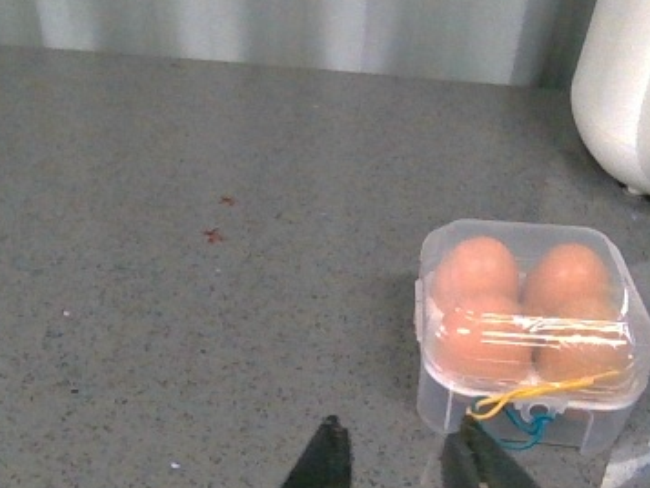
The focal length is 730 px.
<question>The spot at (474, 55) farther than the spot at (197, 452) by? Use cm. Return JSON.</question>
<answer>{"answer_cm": 43.7}</answer>
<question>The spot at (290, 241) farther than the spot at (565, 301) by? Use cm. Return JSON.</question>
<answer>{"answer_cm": 13.2}</answer>
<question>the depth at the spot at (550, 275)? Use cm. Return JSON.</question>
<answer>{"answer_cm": 34.6}</answer>
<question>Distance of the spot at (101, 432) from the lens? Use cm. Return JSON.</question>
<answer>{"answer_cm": 31.5}</answer>
